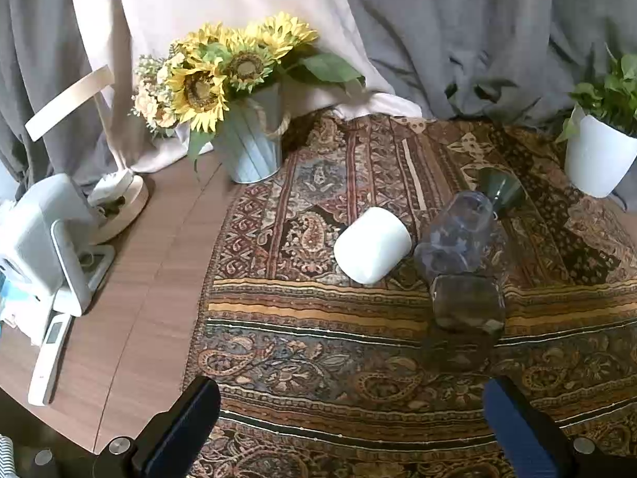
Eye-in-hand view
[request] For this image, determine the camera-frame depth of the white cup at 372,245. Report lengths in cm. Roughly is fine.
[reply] 33
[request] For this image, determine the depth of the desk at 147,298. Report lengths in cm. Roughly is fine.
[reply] 38
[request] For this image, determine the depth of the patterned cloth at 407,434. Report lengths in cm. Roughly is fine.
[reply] 26
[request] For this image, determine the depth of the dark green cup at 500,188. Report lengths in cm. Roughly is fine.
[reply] 38
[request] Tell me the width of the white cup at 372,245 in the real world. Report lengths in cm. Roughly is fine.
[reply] 8
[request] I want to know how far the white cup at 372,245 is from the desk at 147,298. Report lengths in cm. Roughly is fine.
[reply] 31
